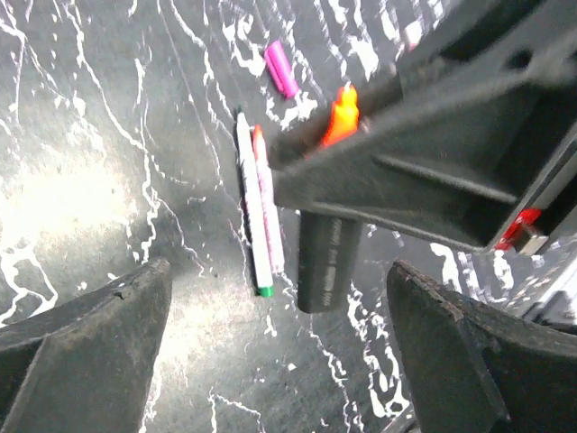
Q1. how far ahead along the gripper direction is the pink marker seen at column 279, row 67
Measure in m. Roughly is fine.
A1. 0.20 m.

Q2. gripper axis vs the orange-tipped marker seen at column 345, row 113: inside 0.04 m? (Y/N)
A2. N.

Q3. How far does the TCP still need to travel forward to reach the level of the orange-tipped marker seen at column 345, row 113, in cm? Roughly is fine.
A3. 3 cm.

